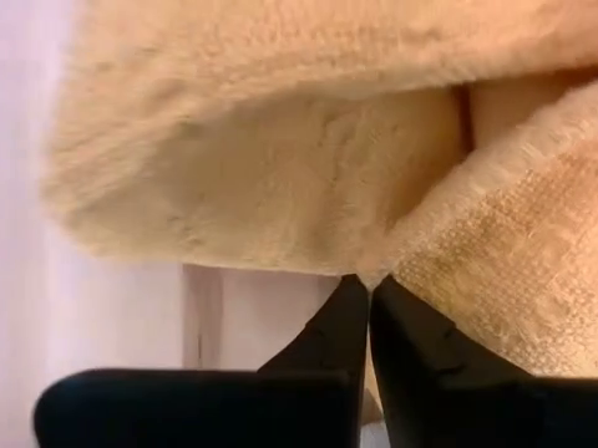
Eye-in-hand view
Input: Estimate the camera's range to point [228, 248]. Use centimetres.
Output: 13.1 cm
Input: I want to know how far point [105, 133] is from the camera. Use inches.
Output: 4.8 in
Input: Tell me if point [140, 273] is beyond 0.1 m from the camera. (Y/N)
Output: Y
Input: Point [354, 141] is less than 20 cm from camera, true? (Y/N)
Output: Y
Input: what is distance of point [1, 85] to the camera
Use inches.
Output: 5.1 in
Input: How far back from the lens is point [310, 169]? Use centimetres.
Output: 12.5 cm
